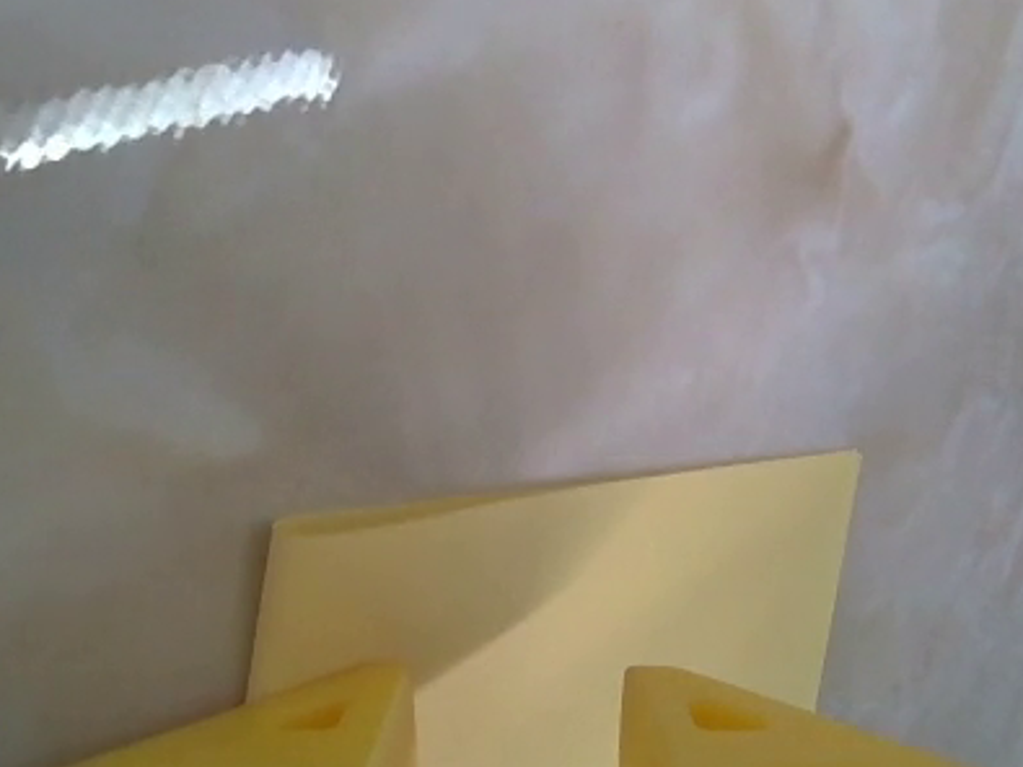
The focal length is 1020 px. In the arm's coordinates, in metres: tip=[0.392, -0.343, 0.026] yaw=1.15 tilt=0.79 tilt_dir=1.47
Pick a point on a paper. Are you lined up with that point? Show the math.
Paper: at (516, 605)
Going straight down, the gripper lands at: (470, 683)
Error right in the picture ≈ 0.006 m
Error up in the picture ≈ 0.006 m
Picture right, in the arm's axes = (cos(yaw), sin(yaw)) = (cos(1.15), sin(1.15)) = (0.408, 0.913)
Picture up, in the arm's axes = (-sin(yaw), cos(yaw)) = (-0.913, 0.408)
Move = error right × picture right + error up × picture up = 0.006 × (0.408, 0.913) + 0.006 × (-0.913, 0.408) = (-0.003, 0.008) m
Target = tip + move = (0.392, -0.343) + (-0.003, 0.008) = (0.389, -0.335) m
Distance to move = √((-0.003)² + 0.008²) = 0.009 m
Lined up (within 0.02 m)? 0.009 < 0.02, so yes
